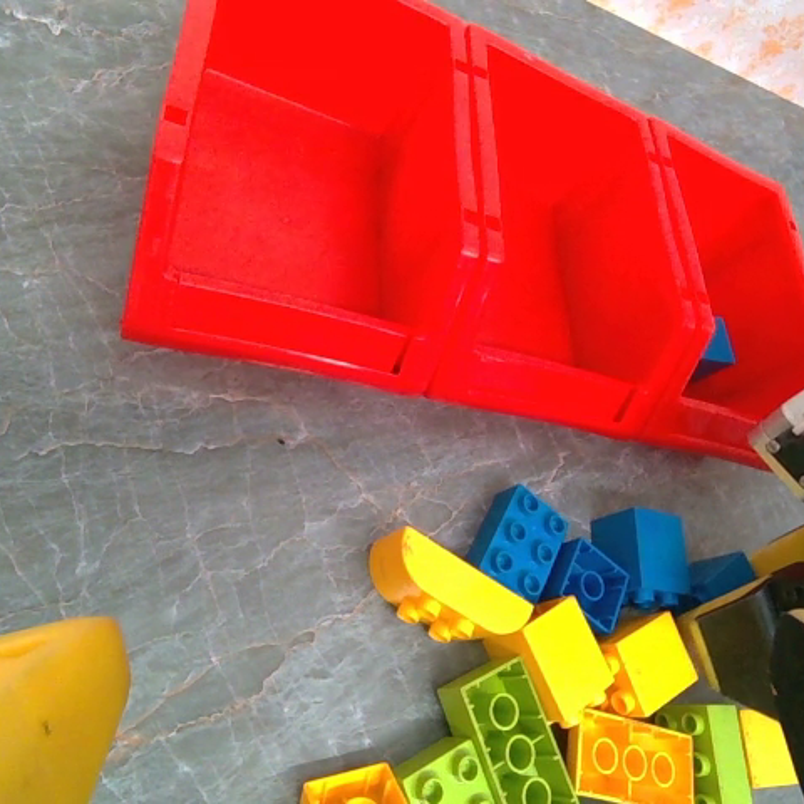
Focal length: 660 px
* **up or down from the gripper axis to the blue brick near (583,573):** Down
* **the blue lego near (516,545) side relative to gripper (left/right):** Right
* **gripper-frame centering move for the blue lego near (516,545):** Right: 1.2 inches and down: 4.3 inches
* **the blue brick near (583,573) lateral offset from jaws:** Right: 2.5 inches
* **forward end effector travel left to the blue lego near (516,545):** 6.4 inches
